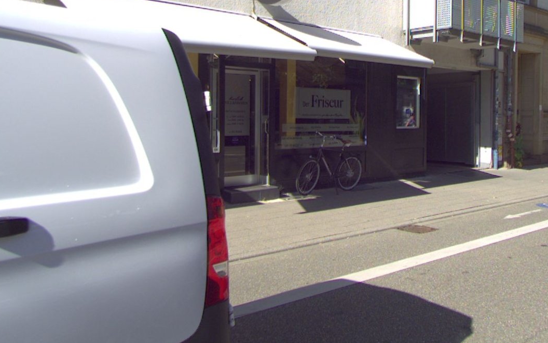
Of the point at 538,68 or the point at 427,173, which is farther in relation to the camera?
the point at 538,68

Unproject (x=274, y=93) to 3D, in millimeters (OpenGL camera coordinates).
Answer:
(35, 1426, -9692)

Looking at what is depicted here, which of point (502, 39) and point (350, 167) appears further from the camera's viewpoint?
point (502, 39)

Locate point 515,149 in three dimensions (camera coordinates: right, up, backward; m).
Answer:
(7.14, 0.62, -14.86)

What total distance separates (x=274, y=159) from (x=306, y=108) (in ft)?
3.99

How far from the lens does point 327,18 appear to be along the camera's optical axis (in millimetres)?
10214

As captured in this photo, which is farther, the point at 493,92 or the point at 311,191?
the point at 493,92

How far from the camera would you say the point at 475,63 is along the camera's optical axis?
13.7 metres

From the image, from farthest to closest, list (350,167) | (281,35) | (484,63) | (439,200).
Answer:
1. (484,63)
2. (350,167)
3. (439,200)
4. (281,35)

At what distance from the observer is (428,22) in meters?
11.2

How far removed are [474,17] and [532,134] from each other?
7008 millimetres

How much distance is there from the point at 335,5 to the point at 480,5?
3.56 metres

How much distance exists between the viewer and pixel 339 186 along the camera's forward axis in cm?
1065

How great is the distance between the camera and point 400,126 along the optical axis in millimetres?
11867

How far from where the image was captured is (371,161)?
1127 cm

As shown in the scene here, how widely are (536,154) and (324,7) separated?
10145 mm

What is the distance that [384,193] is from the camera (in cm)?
1013

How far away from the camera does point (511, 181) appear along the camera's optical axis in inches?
472

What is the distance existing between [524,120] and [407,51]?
347 inches

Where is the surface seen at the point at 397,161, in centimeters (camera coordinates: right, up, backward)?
(292, 22, -1191)

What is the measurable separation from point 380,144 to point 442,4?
3255mm

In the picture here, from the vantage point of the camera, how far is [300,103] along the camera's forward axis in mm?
10016

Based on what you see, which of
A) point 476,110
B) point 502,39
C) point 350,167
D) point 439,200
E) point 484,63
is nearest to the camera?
point 439,200
